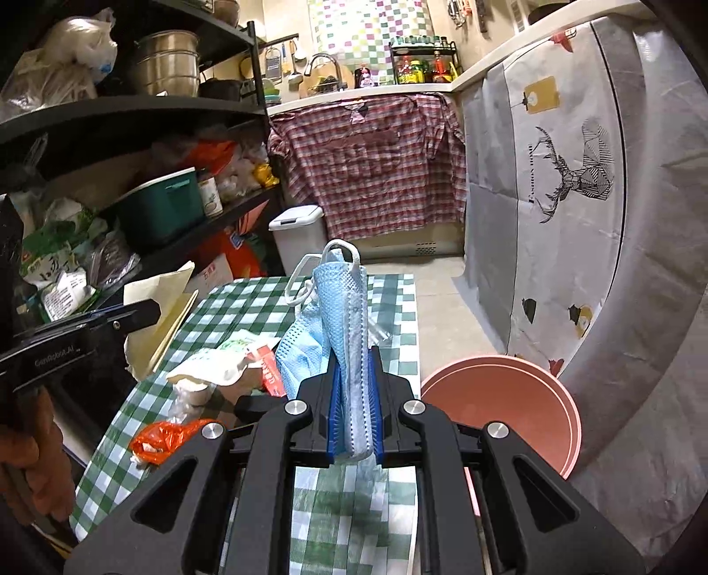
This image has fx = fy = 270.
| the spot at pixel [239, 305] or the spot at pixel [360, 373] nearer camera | The spot at pixel [360, 373]. |
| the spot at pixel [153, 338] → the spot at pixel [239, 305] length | 16 in. |
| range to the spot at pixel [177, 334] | 19 in. |
